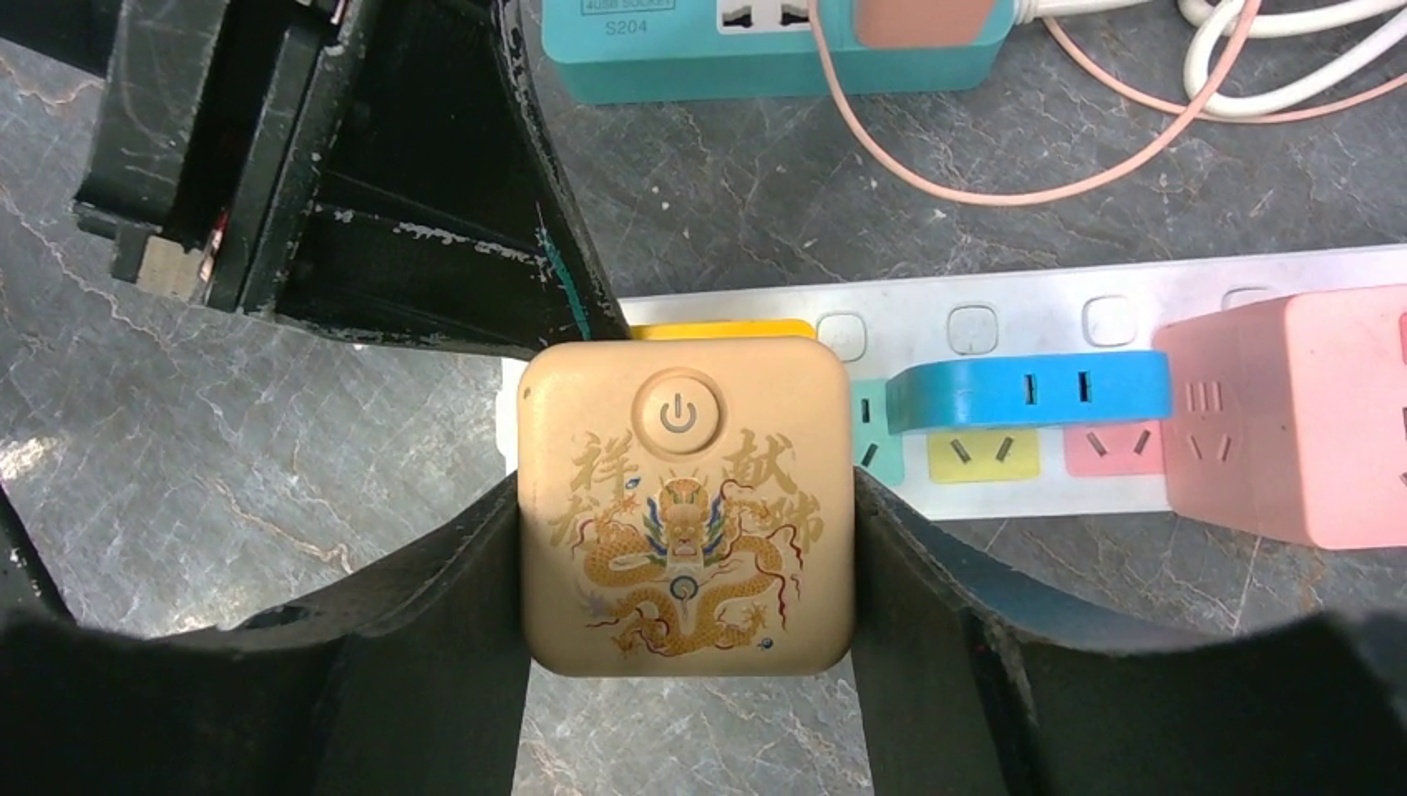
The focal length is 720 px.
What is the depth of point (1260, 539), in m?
0.24
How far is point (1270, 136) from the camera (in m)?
0.25
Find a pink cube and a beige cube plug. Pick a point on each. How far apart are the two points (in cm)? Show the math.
Pink cube: at (1286, 427), depth ≈ 16.8 cm
Beige cube plug: at (686, 488), depth ≈ 11.7 cm
Gap across the image ≈ 14.1 cm
Depth gap = 16.8 − 11.7 = 5.1 cm
Distance = √(gap across the image² + depth gap²) = √(14.1² + 5.1²) = 15.0 cm
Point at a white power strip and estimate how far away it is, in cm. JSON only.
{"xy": [896, 324], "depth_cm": 23.2}
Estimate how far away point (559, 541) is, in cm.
11.7
